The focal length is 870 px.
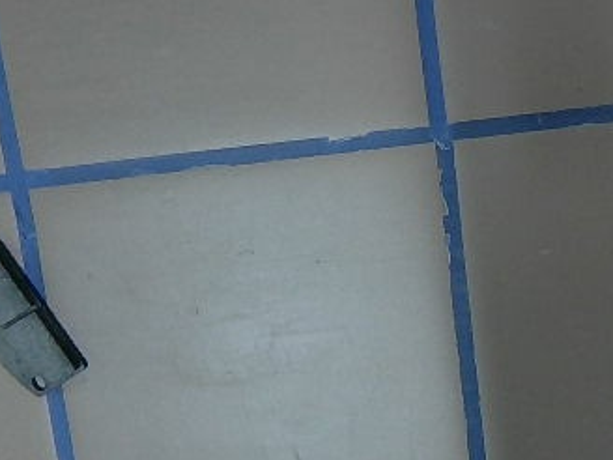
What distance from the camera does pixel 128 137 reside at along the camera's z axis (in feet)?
1.645

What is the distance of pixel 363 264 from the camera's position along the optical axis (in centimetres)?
49.5

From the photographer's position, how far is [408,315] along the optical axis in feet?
1.629

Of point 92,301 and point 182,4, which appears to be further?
point 92,301

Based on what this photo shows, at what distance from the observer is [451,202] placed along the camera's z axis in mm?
484

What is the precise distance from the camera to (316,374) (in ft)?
1.668

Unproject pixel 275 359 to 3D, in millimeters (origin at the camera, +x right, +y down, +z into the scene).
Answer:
(-17, 75, 510)

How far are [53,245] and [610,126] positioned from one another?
322mm

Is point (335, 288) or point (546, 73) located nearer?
point (546, 73)

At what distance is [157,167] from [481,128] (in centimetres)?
18.2

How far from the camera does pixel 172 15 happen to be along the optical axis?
0.488 meters

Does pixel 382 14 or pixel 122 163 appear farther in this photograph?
pixel 122 163

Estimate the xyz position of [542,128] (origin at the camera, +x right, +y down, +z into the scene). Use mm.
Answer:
(131, -57, 471)

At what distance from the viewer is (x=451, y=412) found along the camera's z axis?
502mm

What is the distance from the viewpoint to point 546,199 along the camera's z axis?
47.7cm

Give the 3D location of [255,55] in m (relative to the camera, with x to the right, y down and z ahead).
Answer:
(-0.028, -0.096, 0.486)

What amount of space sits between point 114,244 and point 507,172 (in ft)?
0.742

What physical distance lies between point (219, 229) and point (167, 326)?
6.5 cm

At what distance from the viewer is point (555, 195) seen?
1.561 feet

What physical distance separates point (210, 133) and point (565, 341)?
0.234 m

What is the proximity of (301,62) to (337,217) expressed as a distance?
8.8cm
